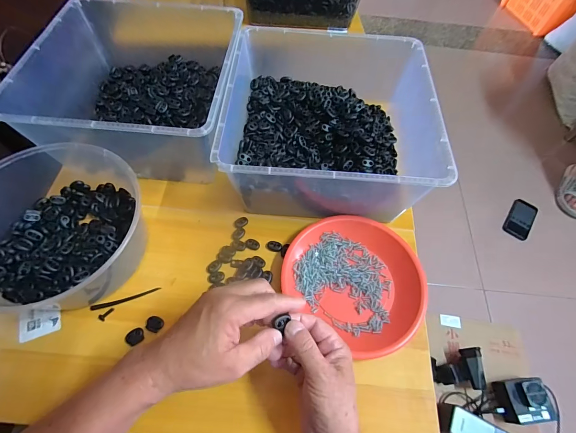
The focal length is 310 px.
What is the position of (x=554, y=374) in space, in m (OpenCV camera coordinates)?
(1.167, 0.691, 1.344)

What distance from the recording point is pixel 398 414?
0.38m

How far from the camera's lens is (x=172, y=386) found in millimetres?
261

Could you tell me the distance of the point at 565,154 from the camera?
1.52 m

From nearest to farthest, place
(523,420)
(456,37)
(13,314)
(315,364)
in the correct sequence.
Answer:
(315,364), (13,314), (523,420), (456,37)

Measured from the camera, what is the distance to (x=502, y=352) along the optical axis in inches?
25.94

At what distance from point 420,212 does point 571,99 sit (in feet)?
2.99

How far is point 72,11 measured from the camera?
20.64 inches

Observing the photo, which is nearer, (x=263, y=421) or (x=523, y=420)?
(x=263, y=421)

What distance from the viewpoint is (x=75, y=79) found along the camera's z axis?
53.4 cm

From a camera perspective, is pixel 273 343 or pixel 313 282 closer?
pixel 273 343

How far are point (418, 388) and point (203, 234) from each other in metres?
0.36

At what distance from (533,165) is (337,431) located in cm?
137.0

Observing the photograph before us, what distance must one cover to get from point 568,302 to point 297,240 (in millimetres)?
1422

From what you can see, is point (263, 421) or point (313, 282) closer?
point (263, 421)

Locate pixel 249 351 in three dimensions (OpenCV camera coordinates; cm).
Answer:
(-3.5, 12.5, 28.4)

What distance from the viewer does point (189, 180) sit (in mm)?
525

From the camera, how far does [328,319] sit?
16.46 inches

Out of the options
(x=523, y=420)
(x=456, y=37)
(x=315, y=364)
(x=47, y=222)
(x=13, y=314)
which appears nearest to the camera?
(x=315, y=364)

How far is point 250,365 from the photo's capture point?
28.0 centimetres

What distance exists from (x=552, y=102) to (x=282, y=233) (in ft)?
5.51

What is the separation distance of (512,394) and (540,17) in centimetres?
210.3

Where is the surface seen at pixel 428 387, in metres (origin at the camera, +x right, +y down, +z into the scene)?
(0.175, 0.213, 0.383)
